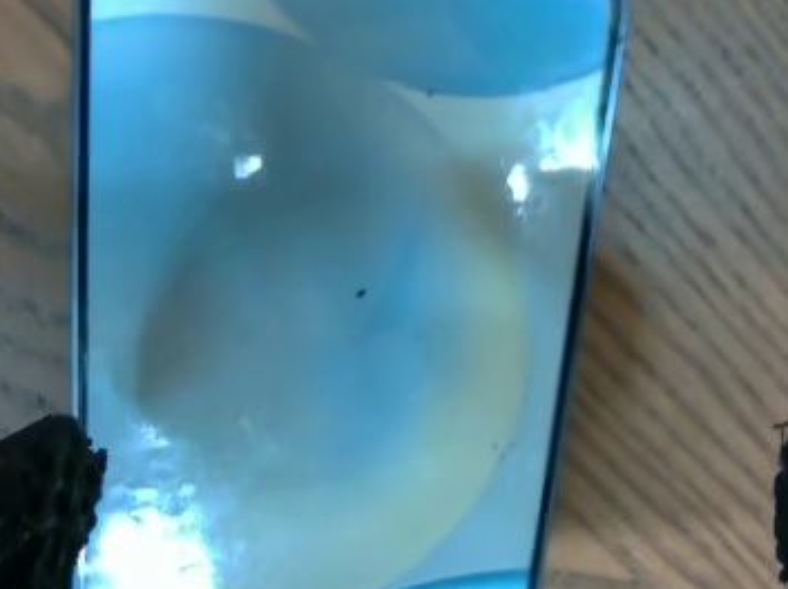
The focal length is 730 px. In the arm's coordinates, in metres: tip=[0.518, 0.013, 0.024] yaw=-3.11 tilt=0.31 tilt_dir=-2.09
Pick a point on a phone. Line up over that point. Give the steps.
Phone: at (347, 68)
Where the gripper would land: (421, 395)
Offset right in the picture ≈ -0.011 m
Offset up in the picture ≈ 0.050 m
Picture right, in the arm's axes = (cos(yaw), sin(yaw)) = (cos(-3.11), sin(-3.11)) = (-1.000, -0.032)
Picture up, in the arm's axes = (-sin(yaw), cos(yaw)) = (0.032, -1.000)
Move = offset right * picture right + offset up * picture up = -0.011 * (-1.000, -0.032) + 0.050 * (0.032, -1.000) = (0.013, -0.050) m
New position = tip + move = (0.518, 0.013) + (0.013, -0.050) = (0.531, -0.037) m
Distance to move = sqrt(0.013^2 + (-0.050)^2) = 0.052 m
Lined up before the move (within 0.02 m)? 0.052 >= 0.02, so no
